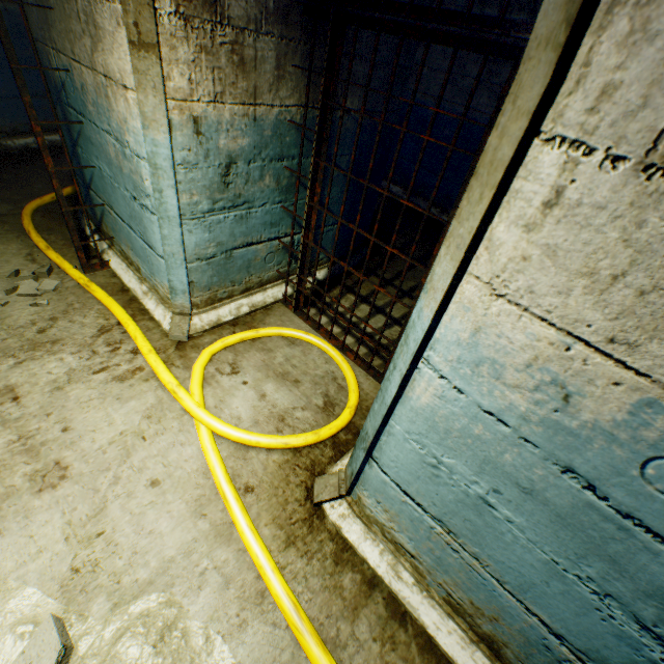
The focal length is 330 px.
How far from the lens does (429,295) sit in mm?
1030

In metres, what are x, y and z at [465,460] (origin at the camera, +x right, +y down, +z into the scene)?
(0.45, 0.43, 1.11)

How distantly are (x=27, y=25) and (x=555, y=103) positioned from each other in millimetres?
2977

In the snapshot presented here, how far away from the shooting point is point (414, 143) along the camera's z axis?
579 cm

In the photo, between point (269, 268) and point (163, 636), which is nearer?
point (163, 636)

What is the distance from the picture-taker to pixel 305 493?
1.95 metres

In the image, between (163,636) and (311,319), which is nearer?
(163,636)

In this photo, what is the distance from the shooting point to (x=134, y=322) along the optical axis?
8.59 feet

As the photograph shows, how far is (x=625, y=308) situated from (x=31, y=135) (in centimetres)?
707

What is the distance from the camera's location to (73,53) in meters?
2.07

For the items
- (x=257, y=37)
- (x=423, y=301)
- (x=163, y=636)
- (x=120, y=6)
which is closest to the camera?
(x=423, y=301)

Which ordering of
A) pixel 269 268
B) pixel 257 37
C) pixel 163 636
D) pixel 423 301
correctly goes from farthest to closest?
pixel 269 268
pixel 257 37
pixel 163 636
pixel 423 301

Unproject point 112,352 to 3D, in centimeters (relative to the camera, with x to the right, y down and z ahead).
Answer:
(-162, 15, 245)

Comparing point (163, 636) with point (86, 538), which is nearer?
point (163, 636)

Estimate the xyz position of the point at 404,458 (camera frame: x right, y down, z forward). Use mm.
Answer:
(290, 507, 1336)

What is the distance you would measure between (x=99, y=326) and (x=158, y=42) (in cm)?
196

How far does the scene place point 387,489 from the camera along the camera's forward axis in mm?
1505

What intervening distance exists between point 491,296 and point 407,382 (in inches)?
17.9

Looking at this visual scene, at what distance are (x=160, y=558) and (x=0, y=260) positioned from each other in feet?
10.0

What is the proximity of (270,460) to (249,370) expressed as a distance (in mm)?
741

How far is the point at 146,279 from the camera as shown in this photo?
2822mm

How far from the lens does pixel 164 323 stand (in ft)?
8.79

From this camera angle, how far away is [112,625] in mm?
1381
